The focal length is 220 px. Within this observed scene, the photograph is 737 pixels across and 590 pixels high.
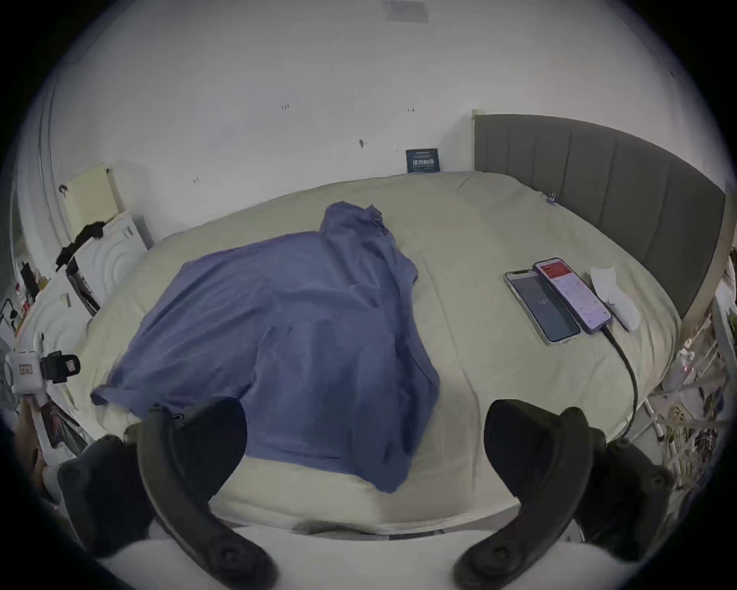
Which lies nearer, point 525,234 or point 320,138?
point 525,234

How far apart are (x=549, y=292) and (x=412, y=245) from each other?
10.83 inches

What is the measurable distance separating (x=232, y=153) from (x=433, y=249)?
1.205 meters

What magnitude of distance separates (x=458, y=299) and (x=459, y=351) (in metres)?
0.091

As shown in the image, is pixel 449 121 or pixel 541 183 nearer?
pixel 541 183

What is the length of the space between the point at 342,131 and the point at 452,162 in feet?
2.062

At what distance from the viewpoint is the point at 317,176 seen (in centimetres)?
105.0

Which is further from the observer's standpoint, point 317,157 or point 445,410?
point 317,157

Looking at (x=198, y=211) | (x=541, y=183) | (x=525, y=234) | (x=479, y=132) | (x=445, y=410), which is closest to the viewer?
(x=445, y=410)

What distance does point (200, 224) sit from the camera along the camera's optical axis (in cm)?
111.2

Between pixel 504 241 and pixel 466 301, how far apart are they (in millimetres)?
209

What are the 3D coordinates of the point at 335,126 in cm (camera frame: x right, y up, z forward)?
(-16.7, 84.8, 88.1)

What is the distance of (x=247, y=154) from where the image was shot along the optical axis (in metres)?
0.902

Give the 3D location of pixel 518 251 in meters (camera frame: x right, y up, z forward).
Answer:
(0.303, 0.088, 0.368)

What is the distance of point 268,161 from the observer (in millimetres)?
952

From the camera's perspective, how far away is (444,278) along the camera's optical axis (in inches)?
13.73

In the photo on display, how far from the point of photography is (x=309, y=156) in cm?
97.0

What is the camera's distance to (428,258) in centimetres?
39.1

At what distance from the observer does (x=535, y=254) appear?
35.4 cm

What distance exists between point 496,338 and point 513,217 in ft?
1.306

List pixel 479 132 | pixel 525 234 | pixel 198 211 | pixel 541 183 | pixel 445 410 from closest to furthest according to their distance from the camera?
pixel 445 410
pixel 525 234
pixel 541 183
pixel 479 132
pixel 198 211

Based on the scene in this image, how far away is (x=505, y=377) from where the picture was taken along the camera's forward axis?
0.692ft

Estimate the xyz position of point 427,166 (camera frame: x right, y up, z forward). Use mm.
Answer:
(324, 713, 1048)
